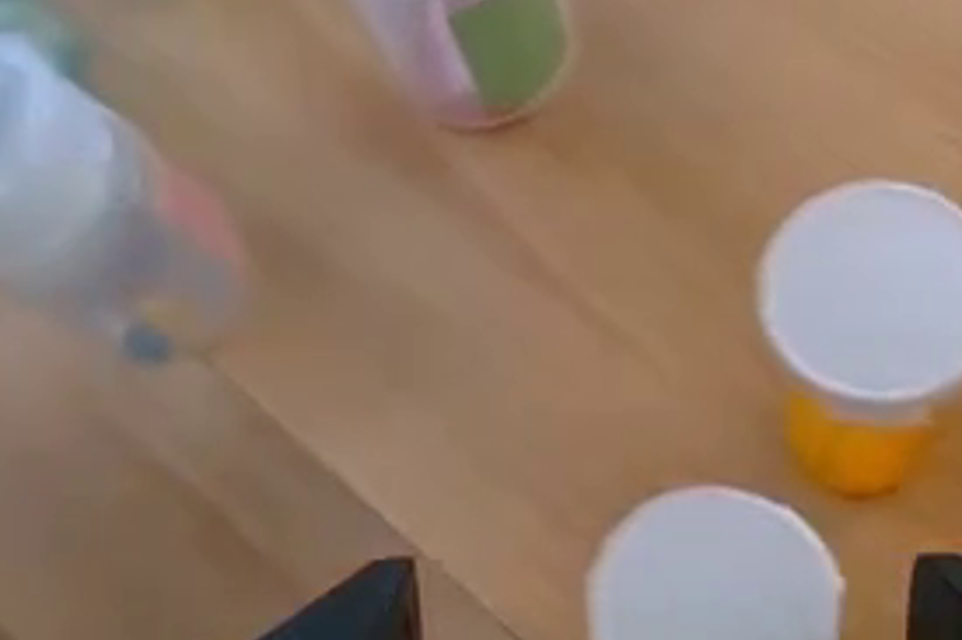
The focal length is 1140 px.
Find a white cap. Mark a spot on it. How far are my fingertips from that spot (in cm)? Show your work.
Where the fingertips would meet: at (683, 600), depth: about 10.9 cm
White cap: at (711, 592), depth: about 11.7 cm
Forward = object depth - fingertip depth = 11.7 - 10.9 = 0.8 cm
Right of the fingertips: about 0.4 cm
Down from the fingertips: about 0.1 cm
Total distance = sqrt(forward^2 + right^2 + down^2) = sqrt(0.8^2 + 0.4^2 + 0.1^2) = 0.9 cm
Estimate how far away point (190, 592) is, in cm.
34.7
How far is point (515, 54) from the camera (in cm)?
18.8
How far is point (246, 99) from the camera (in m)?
0.217
